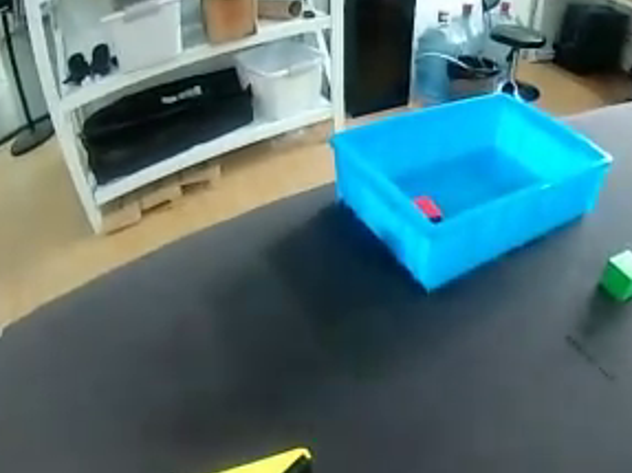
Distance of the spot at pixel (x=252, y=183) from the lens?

About 72.2in.

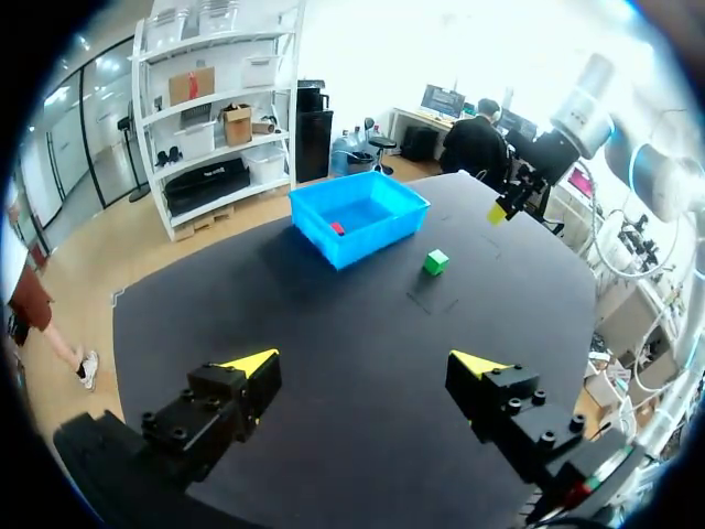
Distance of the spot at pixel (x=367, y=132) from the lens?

About 85.9in.

